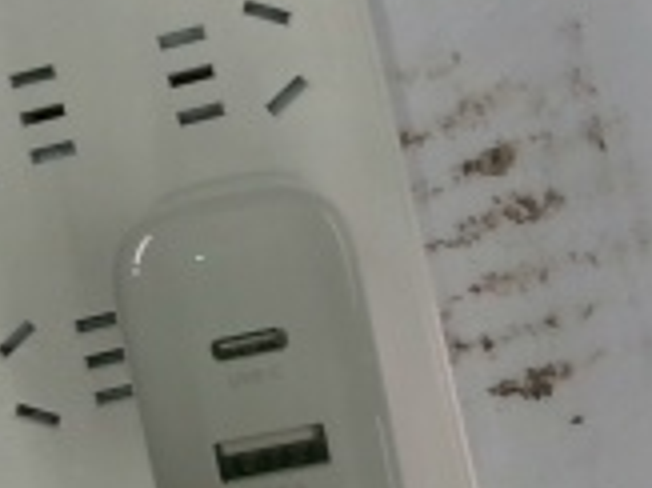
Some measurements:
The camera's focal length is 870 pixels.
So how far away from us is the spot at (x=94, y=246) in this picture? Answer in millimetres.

About 142 millimetres

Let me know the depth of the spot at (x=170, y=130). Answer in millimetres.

About 141 millimetres

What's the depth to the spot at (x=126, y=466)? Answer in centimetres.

About 14.7 centimetres

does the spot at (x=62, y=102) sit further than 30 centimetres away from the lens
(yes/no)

No

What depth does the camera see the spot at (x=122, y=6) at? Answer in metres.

About 0.137 metres

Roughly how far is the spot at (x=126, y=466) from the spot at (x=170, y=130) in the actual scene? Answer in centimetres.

About 5.8 centimetres

